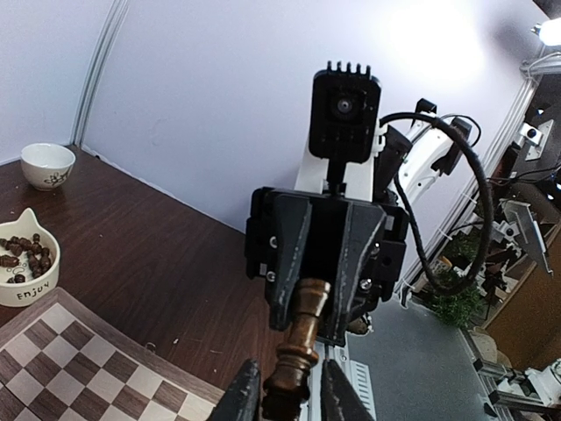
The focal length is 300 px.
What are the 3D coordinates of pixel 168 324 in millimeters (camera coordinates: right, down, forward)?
(-163, 144, 363)

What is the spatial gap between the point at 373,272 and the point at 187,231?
19.07 inches

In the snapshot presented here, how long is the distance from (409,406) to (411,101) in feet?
2.08

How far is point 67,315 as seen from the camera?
261mm

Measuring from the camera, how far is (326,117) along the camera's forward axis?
0.493ft

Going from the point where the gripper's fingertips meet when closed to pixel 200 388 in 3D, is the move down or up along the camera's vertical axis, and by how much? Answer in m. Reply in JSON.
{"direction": "down", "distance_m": 0.133}

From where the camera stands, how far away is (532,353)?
1.74m

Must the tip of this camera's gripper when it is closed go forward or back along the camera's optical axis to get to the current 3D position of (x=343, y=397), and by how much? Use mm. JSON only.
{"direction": "back", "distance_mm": 25}

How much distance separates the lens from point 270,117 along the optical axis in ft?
2.14

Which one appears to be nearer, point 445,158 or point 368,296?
point 368,296

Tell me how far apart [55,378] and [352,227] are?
0.987 ft

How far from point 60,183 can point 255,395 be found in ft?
1.91

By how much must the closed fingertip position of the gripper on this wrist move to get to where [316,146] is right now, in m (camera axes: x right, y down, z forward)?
(0.014, -0.093, 0.067)

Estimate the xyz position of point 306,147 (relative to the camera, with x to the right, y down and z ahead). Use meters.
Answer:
(0.011, -0.046, 0.187)

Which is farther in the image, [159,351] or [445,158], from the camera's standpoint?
[445,158]

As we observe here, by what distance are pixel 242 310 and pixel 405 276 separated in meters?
0.51

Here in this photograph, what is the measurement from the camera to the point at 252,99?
63.8 cm

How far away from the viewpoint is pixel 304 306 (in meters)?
0.10

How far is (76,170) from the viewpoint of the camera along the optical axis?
551 mm

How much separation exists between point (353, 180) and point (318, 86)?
0.07m

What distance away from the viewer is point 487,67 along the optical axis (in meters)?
0.56

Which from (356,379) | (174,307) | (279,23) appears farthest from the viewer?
(279,23)

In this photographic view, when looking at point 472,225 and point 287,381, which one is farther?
point 472,225

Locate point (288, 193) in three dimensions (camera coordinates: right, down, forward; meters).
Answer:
(0.000, -0.015, 0.171)

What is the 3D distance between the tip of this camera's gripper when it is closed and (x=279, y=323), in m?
0.02

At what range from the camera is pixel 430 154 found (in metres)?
0.36

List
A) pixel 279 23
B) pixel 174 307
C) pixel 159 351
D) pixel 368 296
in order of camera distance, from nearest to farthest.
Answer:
pixel 368 296, pixel 159 351, pixel 174 307, pixel 279 23
